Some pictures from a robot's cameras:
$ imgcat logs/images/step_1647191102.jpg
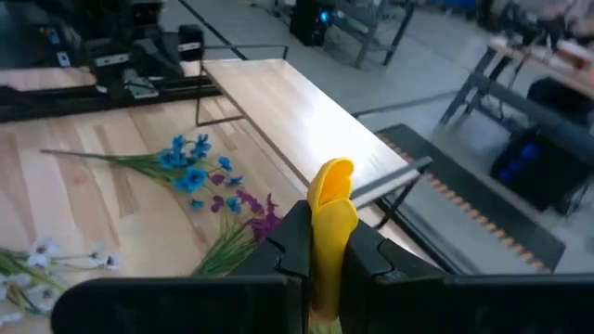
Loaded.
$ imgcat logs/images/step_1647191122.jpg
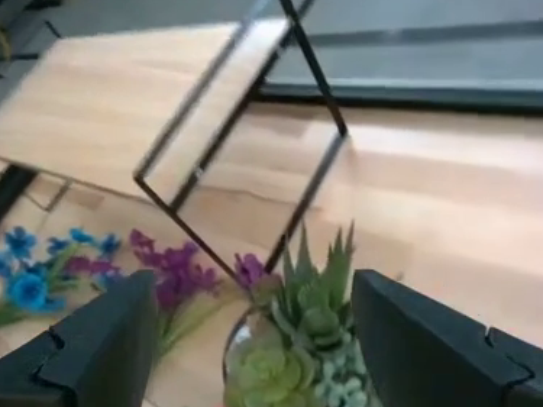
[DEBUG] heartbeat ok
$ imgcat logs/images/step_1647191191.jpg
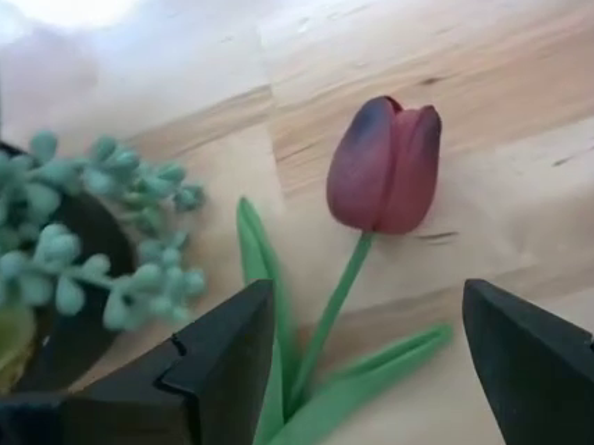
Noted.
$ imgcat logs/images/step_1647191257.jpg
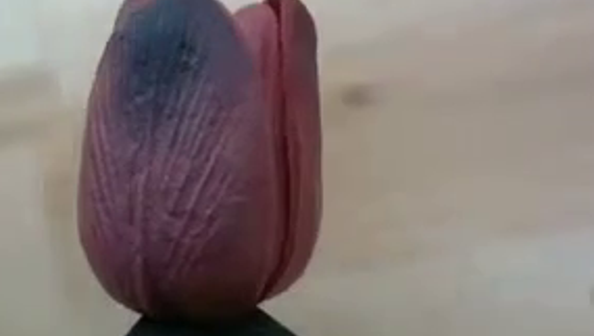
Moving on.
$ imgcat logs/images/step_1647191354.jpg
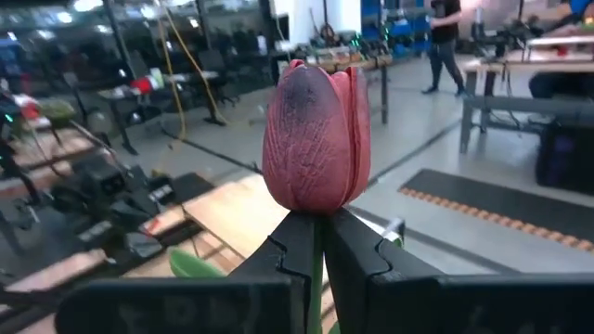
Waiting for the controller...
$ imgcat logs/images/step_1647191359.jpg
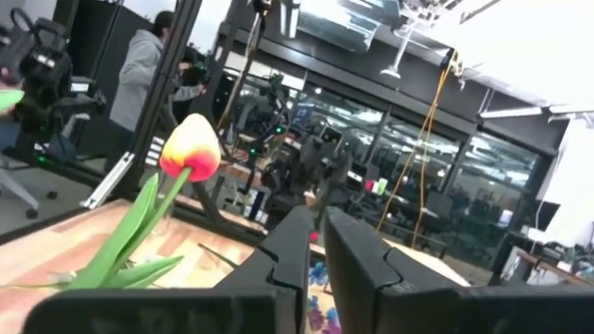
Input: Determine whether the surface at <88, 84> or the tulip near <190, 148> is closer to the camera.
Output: Looks like the tulip near <190, 148>.
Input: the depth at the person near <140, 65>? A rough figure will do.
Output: 74 in or so.
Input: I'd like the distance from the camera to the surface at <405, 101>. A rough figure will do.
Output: Close to 188 in.
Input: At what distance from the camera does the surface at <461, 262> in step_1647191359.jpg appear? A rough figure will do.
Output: Roughly 187 in from the viewpoint.
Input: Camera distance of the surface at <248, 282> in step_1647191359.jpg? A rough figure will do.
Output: About 2 in.
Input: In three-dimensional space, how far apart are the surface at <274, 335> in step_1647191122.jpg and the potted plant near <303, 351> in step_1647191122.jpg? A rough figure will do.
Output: Close to 1 in.
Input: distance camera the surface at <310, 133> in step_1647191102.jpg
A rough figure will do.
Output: Its depth is about 20 in.
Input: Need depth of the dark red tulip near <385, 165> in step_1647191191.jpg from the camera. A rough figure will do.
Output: Close to 6 in.
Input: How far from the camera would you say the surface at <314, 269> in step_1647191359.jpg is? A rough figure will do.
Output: 20 in.
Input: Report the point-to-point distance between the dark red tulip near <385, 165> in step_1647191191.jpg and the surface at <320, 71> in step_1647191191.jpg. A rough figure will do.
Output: Around 3 in.
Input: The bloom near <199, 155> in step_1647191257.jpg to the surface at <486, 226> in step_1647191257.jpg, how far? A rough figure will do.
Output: It's about 3 in.
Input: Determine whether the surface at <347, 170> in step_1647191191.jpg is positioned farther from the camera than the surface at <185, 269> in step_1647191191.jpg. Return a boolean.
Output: false
